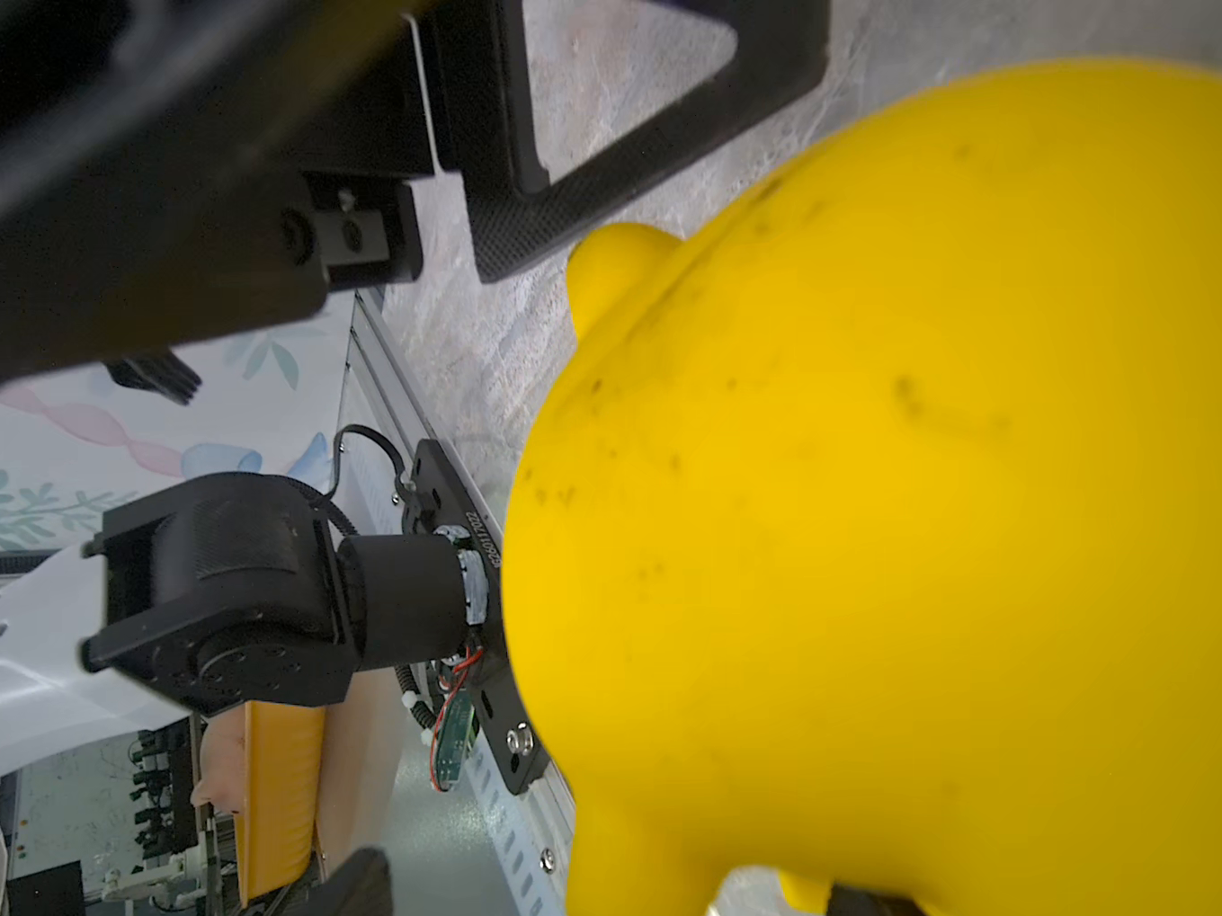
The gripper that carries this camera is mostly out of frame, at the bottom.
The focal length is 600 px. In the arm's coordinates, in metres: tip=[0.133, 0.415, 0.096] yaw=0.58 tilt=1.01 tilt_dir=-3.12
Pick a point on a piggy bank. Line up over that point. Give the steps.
Piggy bank: pixel (944, 372)
Where the gripper would land: (896, 769)
Offset right in the image ~ 0.054 m
Offset up in the image ~ 0.063 m
Image right, in the arm's axes = (cos(yaw), sin(yaw)) = (cos(0.58), sin(0.58)) = (0.836, 0.548)
Image up, in the arm's axes = (-sin(yaw), cos(yaw)) = (-0.548, 0.836)
Move = offset right * image right + offset up * image up = 0.054 * (0.836, 0.548) + 0.063 * (-0.548, 0.836) = (0.011, 0.082) m
Target = tip + move = (0.133, 0.415) + (0.011, 0.082) = (0.144, 0.497) m
Length of the move = sqrt(0.011**2 + 0.082**2) = 0.083 m
Already lined up (within 0.02 m)? 0.083 >= 0.02, so no
